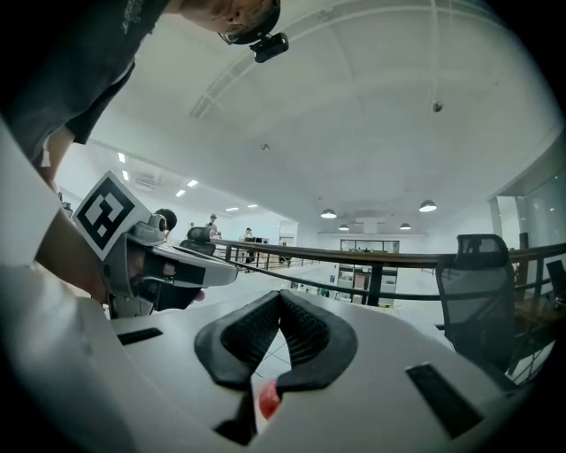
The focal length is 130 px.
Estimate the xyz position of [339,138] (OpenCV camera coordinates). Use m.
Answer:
(1.282, -1.929, 2.591)

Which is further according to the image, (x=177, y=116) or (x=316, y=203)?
(x=316, y=203)

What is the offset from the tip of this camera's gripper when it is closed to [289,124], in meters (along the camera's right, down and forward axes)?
(0.158, -2.167, 2.349)

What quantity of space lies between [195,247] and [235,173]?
2.348 m

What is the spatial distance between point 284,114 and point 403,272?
7606 mm

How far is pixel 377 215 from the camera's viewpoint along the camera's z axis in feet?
16.584

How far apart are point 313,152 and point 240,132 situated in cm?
185.5

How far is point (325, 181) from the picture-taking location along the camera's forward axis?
4.161 metres

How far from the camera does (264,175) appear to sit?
367.6 centimetres

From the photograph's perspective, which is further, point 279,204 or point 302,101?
point 279,204

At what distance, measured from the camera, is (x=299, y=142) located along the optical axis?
2.917 metres

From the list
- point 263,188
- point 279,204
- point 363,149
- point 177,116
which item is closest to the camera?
point 177,116

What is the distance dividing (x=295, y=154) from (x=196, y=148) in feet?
7.847

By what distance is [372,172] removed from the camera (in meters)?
3.299

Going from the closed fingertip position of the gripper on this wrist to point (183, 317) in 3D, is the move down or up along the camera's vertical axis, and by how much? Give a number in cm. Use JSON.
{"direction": "down", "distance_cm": 24.0}

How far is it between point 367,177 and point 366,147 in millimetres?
1154

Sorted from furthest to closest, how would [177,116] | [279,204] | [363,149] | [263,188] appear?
1. [279,204]
2. [263,188]
3. [363,149]
4. [177,116]

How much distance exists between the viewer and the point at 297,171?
3.911 meters

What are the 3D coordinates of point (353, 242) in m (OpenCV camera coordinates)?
(3.163, 0.865, 5.524)

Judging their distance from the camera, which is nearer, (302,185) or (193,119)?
(193,119)

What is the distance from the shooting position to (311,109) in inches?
81.11

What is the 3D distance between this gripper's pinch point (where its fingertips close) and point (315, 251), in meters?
0.786

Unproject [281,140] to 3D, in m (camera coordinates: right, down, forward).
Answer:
(-0.021, -2.000, 2.896)

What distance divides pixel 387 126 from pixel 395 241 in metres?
4.812

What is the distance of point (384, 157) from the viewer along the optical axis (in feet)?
8.810

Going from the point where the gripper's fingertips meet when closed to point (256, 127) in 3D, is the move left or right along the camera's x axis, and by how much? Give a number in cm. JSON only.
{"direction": "left", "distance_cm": 59.2}

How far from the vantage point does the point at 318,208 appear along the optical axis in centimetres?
591.1
